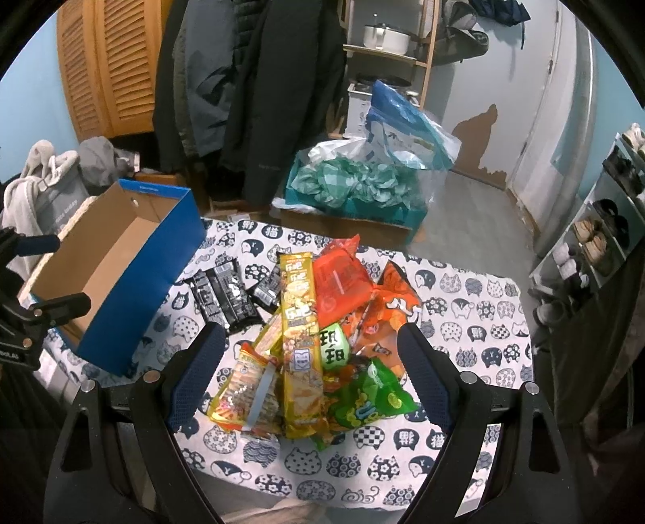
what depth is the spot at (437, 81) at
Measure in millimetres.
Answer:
~773 millimetres.
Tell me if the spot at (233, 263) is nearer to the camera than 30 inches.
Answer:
Yes.
